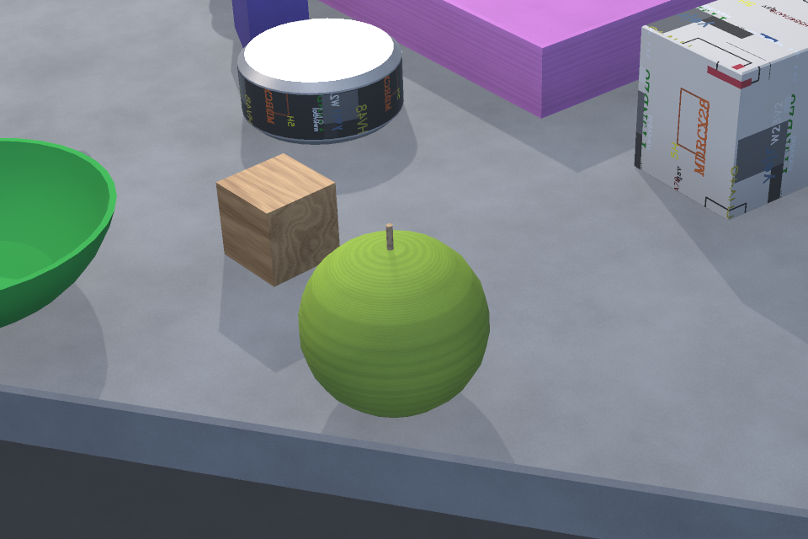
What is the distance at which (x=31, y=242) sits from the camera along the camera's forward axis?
68.7 centimetres

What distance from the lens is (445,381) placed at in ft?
1.812

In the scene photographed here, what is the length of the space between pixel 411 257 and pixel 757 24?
236mm

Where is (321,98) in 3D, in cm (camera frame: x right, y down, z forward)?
(-4.1, -8.4, 74.8)

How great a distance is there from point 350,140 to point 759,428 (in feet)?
0.937

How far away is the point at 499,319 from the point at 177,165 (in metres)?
0.208

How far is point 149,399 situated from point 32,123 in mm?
258

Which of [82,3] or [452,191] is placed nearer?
[452,191]

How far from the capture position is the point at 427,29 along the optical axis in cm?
83.7

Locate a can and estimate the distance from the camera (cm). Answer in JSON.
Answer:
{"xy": [321, 81], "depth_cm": 74.8}

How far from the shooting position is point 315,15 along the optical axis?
902mm

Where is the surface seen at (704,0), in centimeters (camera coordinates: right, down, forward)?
(16.3, -14.6, 82.1)

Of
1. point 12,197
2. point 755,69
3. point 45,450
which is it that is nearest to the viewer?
point 755,69

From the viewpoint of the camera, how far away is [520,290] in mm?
650

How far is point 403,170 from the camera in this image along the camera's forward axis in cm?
74.1

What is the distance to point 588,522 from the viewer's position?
558mm

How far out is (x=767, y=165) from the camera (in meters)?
0.689
